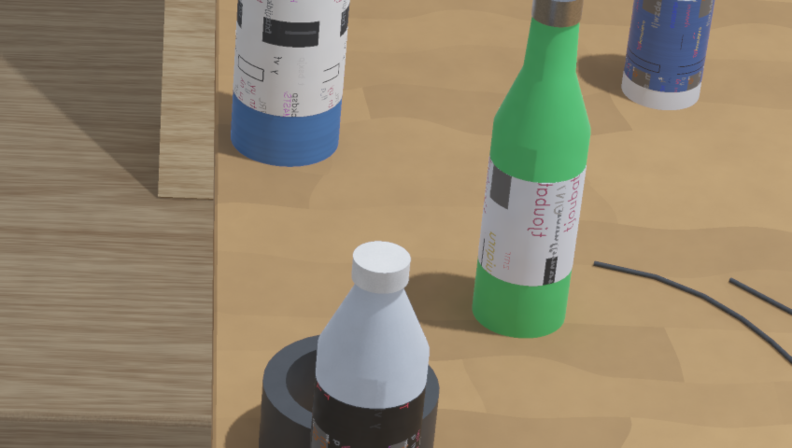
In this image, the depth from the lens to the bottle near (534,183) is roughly 1.56 m.
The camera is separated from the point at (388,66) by 1.91 m.
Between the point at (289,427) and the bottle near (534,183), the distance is 0.23 m.
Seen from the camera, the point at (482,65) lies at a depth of 1.92 m.
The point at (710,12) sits 1.86 m from the camera.
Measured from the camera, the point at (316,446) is 1.39 m away.
